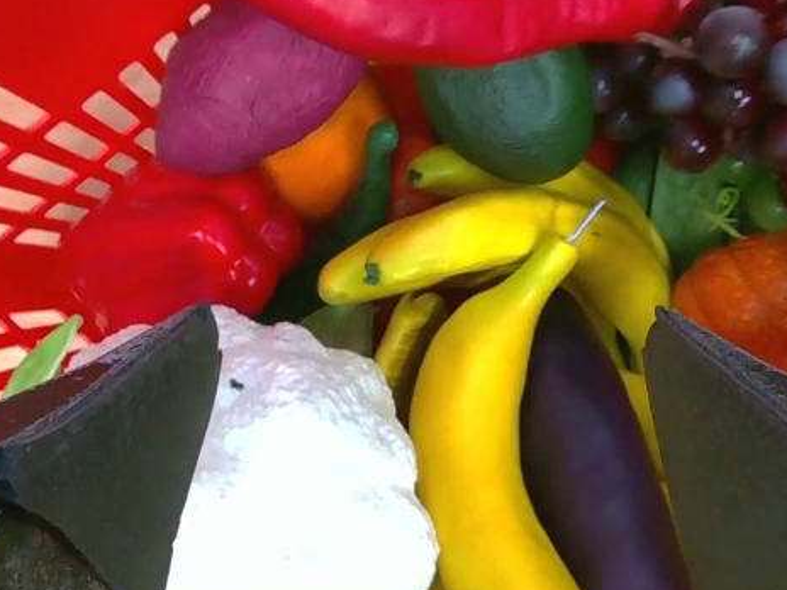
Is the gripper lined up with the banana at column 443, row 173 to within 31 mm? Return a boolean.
False
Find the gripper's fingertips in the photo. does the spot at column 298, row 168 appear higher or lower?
Higher.
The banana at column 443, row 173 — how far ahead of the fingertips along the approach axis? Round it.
Approx. 11 cm.
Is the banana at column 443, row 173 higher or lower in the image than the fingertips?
Higher.
